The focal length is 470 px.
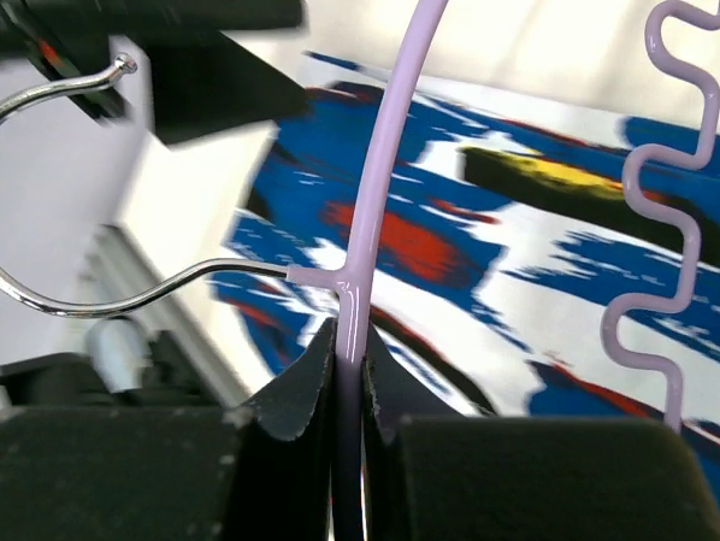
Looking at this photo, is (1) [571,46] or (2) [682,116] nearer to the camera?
(2) [682,116]

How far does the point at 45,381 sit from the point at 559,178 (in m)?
0.348

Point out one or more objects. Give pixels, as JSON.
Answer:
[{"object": "lavender hanger", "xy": [384, 145]}]

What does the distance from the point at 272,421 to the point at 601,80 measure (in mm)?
251

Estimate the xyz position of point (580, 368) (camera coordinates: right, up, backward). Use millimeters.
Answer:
(100, -44, -213)

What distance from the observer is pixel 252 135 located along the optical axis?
42.1 cm

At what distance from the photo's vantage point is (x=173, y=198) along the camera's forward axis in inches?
19.40

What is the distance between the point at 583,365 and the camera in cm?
21.3

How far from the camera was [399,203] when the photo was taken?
298 millimetres

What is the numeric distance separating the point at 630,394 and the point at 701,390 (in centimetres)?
2.5

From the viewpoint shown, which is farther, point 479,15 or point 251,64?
point 479,15

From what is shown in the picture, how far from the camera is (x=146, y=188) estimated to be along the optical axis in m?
0.535

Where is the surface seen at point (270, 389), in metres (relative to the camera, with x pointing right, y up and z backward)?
(-0.017, -0.023, -0.091)

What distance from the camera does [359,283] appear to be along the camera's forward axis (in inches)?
4.29

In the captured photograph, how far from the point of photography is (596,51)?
24.7 centimetres

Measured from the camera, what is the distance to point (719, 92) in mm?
211

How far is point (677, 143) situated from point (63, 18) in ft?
0.787
